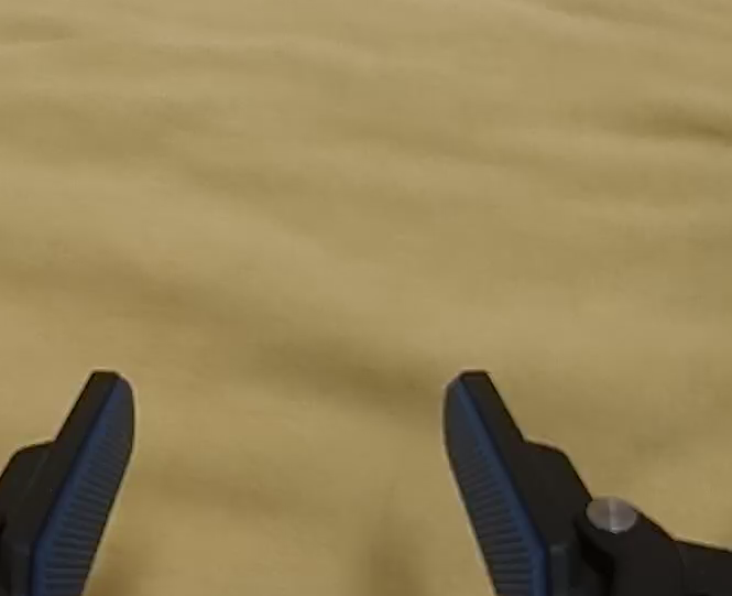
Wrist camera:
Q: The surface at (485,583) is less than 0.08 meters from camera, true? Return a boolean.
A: false
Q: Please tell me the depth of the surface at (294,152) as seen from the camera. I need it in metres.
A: Roughly 0.212 meters from the viewpoint.
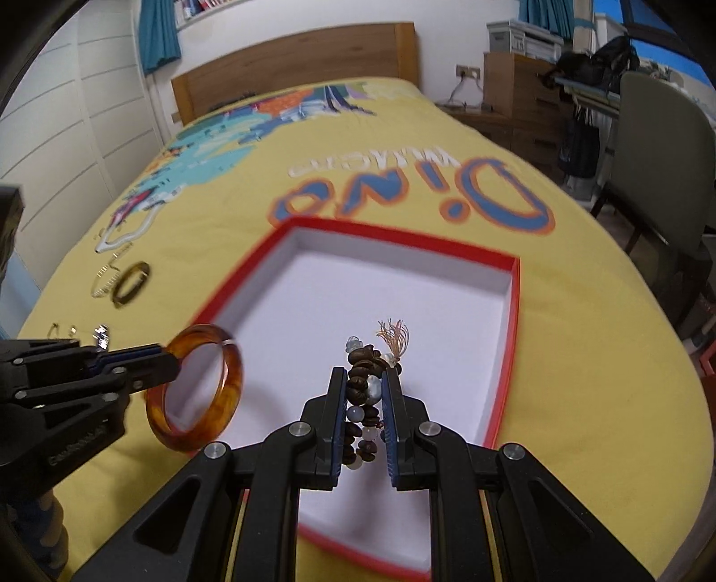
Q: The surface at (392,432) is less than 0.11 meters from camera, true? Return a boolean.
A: true
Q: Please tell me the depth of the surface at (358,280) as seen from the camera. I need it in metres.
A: Roughly 0.235 meters from the viewpoint.
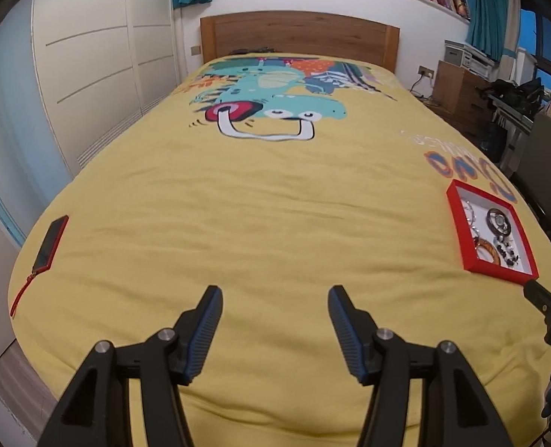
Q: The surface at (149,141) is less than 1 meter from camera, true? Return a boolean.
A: true
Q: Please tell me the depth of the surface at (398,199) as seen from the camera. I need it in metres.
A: Roughly 0.367 meters from the viewpoint.
